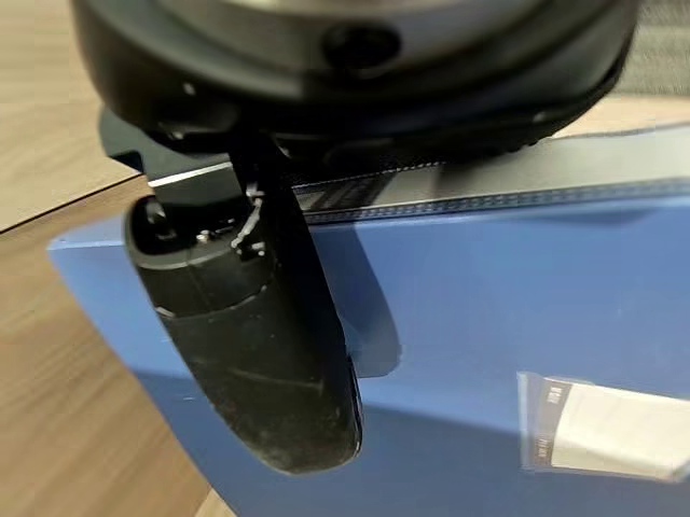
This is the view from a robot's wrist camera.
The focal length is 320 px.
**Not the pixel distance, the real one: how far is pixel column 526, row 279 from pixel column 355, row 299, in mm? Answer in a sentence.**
A straight line from pixel column 526, row 279 to pixel column 355, row 299 would be 45 millimeters long.

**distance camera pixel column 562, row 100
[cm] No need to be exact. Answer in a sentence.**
Pixel column 562, row 100 is at a depth of 7 centimeters.

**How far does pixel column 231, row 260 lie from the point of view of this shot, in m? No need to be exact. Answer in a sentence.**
The range from the camera to pixel column 231, row 260 is 0.06 meters.

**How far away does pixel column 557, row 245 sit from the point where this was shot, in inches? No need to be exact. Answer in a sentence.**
The camera sees pixel column 557, row 245 at a depth of 3 inches.

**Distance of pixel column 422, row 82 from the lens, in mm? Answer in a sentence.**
The estimated depth of pixel column 422, row 82 from the camera is 52 millimeters.

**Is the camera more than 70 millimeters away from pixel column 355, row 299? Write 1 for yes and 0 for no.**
1

